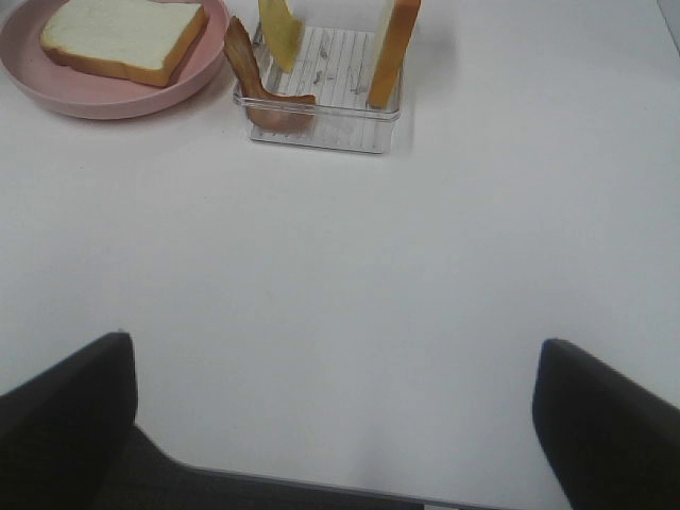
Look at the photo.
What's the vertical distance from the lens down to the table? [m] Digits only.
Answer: 0.328
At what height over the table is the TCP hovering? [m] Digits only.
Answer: 0.211
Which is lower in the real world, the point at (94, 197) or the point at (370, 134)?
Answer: point at (94, 197)
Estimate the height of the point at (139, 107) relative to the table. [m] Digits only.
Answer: 0.020
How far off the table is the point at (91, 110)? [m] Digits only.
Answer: 0.020
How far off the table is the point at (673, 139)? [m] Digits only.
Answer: 0.000
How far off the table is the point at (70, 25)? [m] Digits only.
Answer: 0.028
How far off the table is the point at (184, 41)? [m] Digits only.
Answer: 0.017
